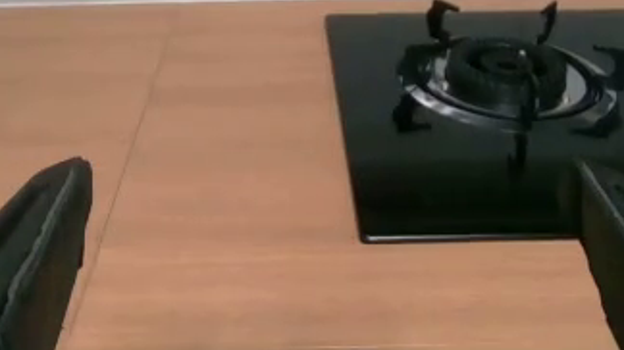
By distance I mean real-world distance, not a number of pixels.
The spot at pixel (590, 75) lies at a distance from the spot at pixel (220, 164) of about 14.9 in.
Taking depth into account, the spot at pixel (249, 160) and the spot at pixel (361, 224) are 4.6 in apart.
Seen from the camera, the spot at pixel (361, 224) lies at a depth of 18.2 in.
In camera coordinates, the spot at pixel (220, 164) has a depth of 20.4 in.
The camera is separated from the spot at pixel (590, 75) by 25.0 in.
